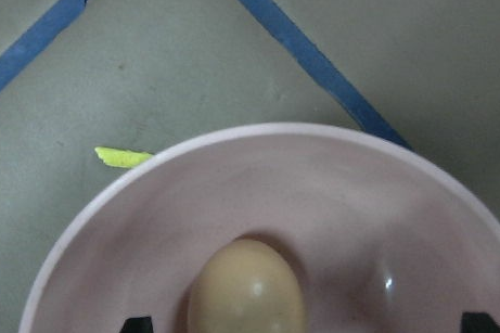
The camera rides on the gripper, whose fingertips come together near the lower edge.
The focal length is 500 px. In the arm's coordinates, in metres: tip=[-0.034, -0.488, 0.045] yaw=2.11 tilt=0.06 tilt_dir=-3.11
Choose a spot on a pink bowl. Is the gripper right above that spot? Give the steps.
Pink bowl: at (389, 244)
Spot straight below the gripper: (298, 307)
Offset right in the picture ≈ 0.035 m
Offset up in the picture ≈ 0.020 m
Picture right, in the arm's axes = (cos(yaw), sin(yaw)) = (cos(2.11), sin(2.11)) = (-0.513, 0.858)
Picture up, in the arm's axes = (-sin(yaw), cos(yaw)) = (-0.858, -0.513)
Move = offset right * picture right + offset up * picture up = 0.035 * (-0.513, 0.858) + 0.020 * (-0.858, -0.513) = (-0.035, 0.020) m
Target = tip + move = (-0.034, -0.488) + (-0.035, 0.020) = (-0.069, -0.468) m
Distance to move = sqrt((-0.035)^2 + 0.020^2) = 0.040 m
Lined up (within 0.02 m)? 0.040 >= 0.02, so no
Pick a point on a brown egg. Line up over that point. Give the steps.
Brown egg: at (247, 330)
Spot straight below the gripper: (298, 307)
Offset right in the picture ≈ -0.018 m
Offset up in the picture ≈ -0.005 m
Picture right, in the arm's axes = (cos(yaw), sin(yaw)) = (cos(2.11), sin(2.11)) = (-0.513, 0.858)
Picture up, in the arm's axes = (-sin(yaw), cos(yaw)) = (-0.858, -0.513)
Move = offset right * picture right + offset up * picture up = -0.018 * (-0.513, 0.858) + (-0.005) * (-0.858, -0.513) = (0.014, -0.013) m
Target = tip + move = (-0.034, -0.488) + (0.014, -0.013) = (-0.020, -0.501) m
Distance to move = sqrt(0.014^2 + (-0.013)^2) = 0.019 m
Lined up to begin with (within 0.02 m)? 0.019 < 0.02, so yes
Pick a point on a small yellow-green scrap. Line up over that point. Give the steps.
Small yellow-green scrap: at (115, 157)
Spot straight below the gripper: (298, 307)
Offset right in the picture ≈ -0.071 m
Offset up in the picture ≈ 0.052 m
Picture right, in the arm's axes = (cos(yaw), sin(yaw)) = (cos(2.11), sin(2.11)) = (-0.513, 0.858)
Picture up, in the arm's axes = (-sin(yaw), cos(yaw)) = (-0.858, -0.513)
Move = offset right * picture right + offset up * picture up = -0.071 * (-0.513, 0.858) + 0.052 * (-0.858, -0.513) = (-0.008, -0.088) m
Target = tip + move = (-0.034, -0.488) + (-0.008, -0.088) = (-0.042, -0.576) m
Distance to move = sqrt((-0.008)^2 + (-0.088)^2) = 0.088 m
Lined up to begin with (within 0.02 m)? 0.088 >= 0.02, so no
